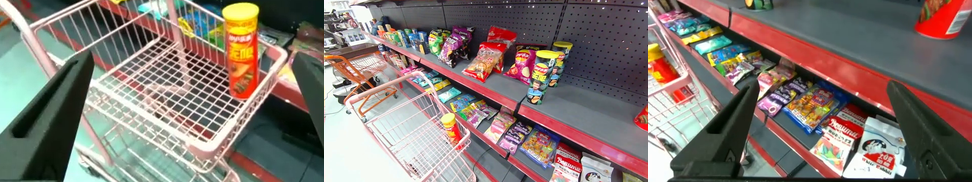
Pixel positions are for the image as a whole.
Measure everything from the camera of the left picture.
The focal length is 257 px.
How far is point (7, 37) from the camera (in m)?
1.821
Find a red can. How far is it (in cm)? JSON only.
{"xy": [241, 47], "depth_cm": 51.5}
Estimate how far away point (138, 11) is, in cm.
106.3
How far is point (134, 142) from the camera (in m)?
1.167
